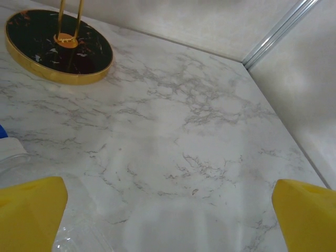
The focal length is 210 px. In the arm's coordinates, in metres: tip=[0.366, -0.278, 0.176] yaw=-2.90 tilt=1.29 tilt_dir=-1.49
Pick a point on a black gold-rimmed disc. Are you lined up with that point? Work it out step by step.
Black gold-rimmed disc: at (57, 47)
Going straight down, the gripper lands at: (89, 249)
Gap right in the picture ≈ -0.121 m
Gap up in the picture ≈ 0.249 m
Picture right, in the arm's axes = (cos(yaw), sin(yaw)) = (cos(-2.90), sin(-2.90)) = (-0.971, -0.239)
Picture up, in the arm's axes = (-sin(yaw), cos(yaw)) = (0.239, -0.971)
Move = gap right × picture right + gap up × picture up = -0.121 × (-0.971, -0.239) + 0.249 × (0.239, -0.971) = (0.177, -0.213) m
Target = tip + move = (0.366, -0.278) + (0.177, -0.213) = (0.543, -0.491) m
Distance to move = √(0.177² + (-0.213)²) = 0.277 m
Lined up (within 0.02 m)? 0.277 ≥ 0.02, so no
